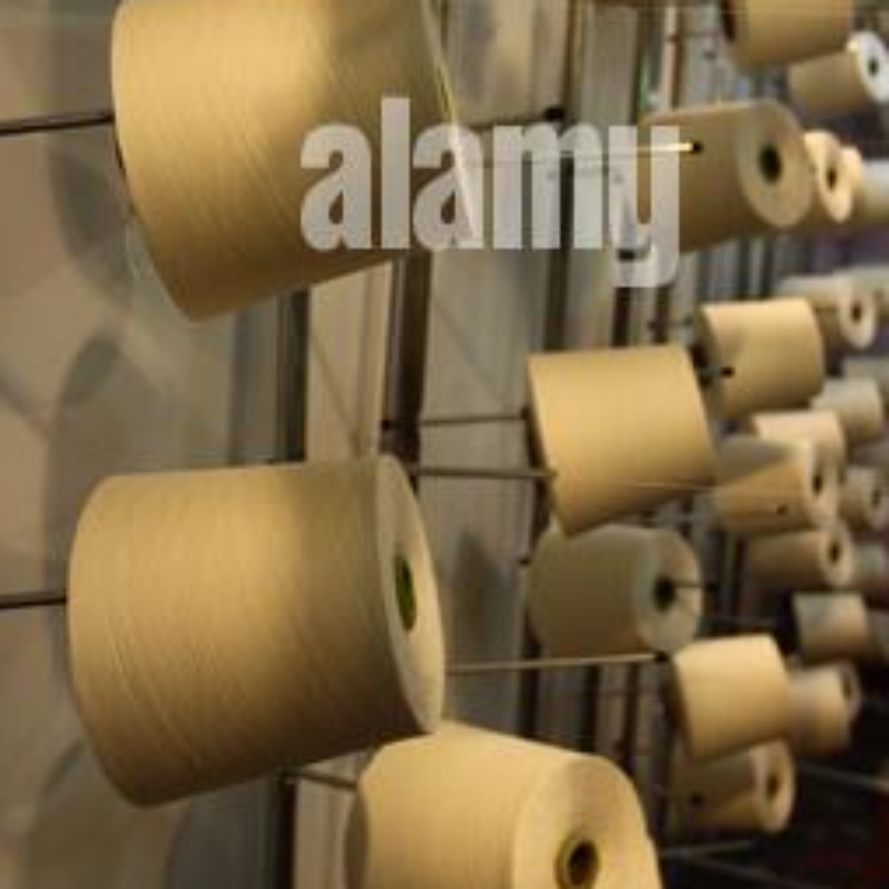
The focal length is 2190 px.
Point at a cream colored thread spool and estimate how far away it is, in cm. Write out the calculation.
Pixel: (250, 621)
Endpoints: (71, 670), (432, 572)
Size in pixels = √((432 − 71)² + (670 − 572)²) = 374 px
Physical size ≈ 20.0 cm
Distance from the camera = focal length × physical size ÷ size in pixels = 2190 × 20.0 ÷ 374 = 117.1 cm
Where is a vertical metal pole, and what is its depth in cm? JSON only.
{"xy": [572, 36], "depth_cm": 180.1}
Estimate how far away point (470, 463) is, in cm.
179.4
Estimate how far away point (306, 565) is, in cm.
117.5
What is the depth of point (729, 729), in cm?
190.8
